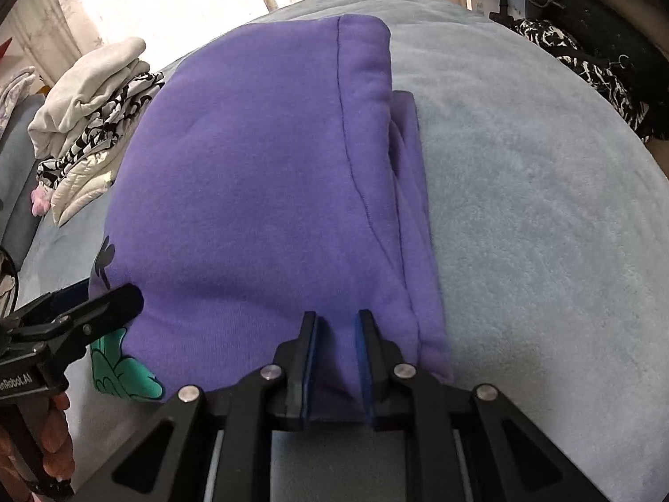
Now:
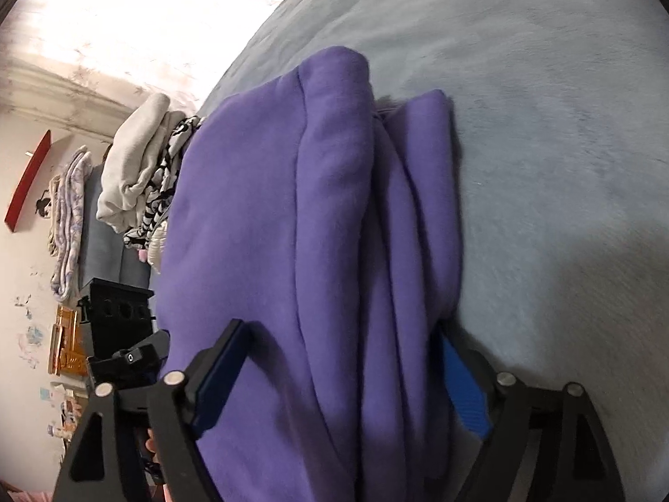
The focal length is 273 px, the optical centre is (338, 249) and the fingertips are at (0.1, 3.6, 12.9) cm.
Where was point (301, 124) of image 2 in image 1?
[341, 56]
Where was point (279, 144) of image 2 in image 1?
[316, 65]
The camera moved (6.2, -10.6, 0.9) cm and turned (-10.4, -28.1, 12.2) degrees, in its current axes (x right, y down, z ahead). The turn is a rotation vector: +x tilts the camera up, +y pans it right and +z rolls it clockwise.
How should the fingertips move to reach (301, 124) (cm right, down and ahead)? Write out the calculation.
In image 1: (341, 56)
Lens distortion: too large to triangulate
Depth by eye ≈ 12.5 cm
Right of the camera ≈ -1.9 cm
Down from the camera ≈ -6.2 cm
From the fingertips = (right, down, depth) - fingertips = (-1.9, -6.2, 12.5) - (0.1, 3.6, 12.9) = (-2.0, -9.8, -0.4) cm
Is that point where the fingertips would close? no
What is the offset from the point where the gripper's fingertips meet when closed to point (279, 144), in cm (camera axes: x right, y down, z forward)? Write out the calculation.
In image 1: (316, 65)
Lens distortion: too large to triangulate
Depth by eye ≈ 13.0 cm
Right of the camera ≈ -3.0 cm
Down from the camera ≈ -5.4 cm
From the fingertips = (right, down, depth) - fingertips = (-3.0, -5.4, 13.0) - (0.1, 3.6, 12.9) = (-3.1, -9.0, 0.1) cm
Is that point where the fingertips would close? no
